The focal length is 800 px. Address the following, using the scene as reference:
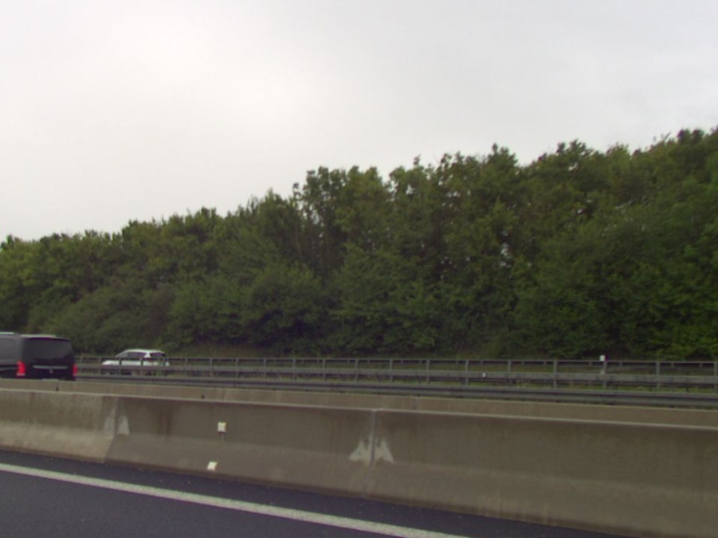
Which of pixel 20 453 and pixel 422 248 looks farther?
pixel 422 248

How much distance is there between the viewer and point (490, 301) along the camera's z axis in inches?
1841

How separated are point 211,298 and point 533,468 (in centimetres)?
4929

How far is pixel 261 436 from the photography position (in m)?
8.15

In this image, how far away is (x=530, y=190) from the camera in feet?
161

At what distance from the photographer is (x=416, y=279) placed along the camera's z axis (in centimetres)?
5085

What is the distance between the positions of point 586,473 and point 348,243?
52136mm

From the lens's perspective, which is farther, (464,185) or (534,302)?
(464,185)

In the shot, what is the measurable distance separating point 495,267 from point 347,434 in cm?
4048

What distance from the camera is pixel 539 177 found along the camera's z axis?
175ft

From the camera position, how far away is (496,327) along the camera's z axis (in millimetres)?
46731

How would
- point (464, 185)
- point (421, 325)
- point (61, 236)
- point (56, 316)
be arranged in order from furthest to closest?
1. point (61, 236)
2. point (56, 316)
3. point (464, 185)
4. point (421, 325)

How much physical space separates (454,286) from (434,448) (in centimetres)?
4326

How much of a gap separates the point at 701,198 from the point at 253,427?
1484 inches

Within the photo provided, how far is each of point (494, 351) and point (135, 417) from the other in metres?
37.6

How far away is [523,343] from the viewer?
45232 mm

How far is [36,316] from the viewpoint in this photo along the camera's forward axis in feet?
219

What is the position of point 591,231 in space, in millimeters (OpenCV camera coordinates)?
(11161, -1656, 42861)

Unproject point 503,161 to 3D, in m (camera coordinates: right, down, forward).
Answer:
(8.58, -6.40, 52.87)

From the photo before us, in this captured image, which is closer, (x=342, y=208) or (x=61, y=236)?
(x=342, y=208)

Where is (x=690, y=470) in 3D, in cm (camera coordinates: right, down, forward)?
(236, 145, 633)

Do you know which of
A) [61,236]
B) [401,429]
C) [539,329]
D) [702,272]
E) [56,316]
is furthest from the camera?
[61,236]

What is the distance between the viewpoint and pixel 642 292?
41322 mm
